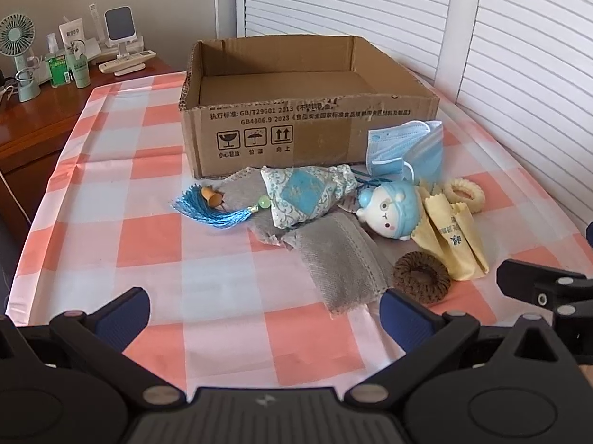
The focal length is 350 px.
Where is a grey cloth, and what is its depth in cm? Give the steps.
Location: (340, 261)
Opposite edges: (316, 219), (370, 303)
Size in the image = sqrt((370 - 316)**2 + (303 - 219)**2) = 100 px
Actual size ~ 7.5 cm
Depth = focal length * actual size / size in the image = 350 * 7.5 / 100 = 26.2 cm
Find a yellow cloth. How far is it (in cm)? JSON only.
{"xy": [451, 240], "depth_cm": 25.1}
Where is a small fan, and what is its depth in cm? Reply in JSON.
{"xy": [15, 53], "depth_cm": 59.4}
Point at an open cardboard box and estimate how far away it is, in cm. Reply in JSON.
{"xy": [306, 112], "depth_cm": 30.4}
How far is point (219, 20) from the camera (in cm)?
103.0
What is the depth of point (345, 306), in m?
0.230
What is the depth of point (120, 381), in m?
0.064
